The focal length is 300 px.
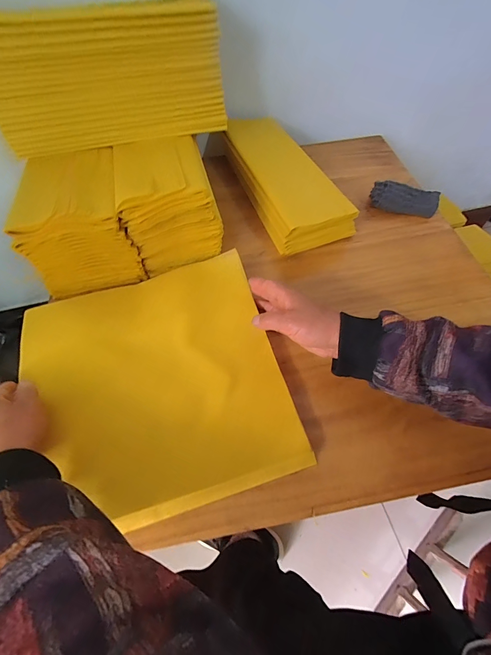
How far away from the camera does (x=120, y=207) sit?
14.50 inches

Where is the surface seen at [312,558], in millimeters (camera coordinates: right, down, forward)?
(148, 513, 662)

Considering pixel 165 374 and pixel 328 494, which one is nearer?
pixel 328 494

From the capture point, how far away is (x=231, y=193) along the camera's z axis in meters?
0.568

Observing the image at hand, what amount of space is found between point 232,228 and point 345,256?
19.9 centimetres

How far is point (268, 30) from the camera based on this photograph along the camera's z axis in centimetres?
47.0

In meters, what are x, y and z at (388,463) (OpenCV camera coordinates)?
(0.159, 0.152, 0.333)

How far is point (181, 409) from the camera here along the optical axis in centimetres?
34.7

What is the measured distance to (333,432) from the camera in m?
0.352

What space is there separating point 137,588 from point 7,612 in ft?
0.234

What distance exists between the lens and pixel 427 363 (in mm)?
294

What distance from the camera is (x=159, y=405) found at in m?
0.351

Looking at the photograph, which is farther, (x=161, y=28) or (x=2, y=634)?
(x=161, y=28)

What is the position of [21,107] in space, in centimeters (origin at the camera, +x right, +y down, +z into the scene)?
(-30.1, -29.6, 40.2)

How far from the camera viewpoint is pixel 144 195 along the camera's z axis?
0.361 metres

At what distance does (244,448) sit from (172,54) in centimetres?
51.3

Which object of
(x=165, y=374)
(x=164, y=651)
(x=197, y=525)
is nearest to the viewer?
(x=164, y=651)

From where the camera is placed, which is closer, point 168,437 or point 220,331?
point 168,437

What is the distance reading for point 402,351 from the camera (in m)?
0.289

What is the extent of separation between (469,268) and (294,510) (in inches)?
17.08

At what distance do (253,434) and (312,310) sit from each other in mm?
153

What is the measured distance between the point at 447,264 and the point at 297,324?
1.013 feet

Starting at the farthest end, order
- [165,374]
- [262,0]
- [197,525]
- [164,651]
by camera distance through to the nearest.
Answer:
1. [262,0]
2. [165,374]
3. [197,525]
4. [164,651]
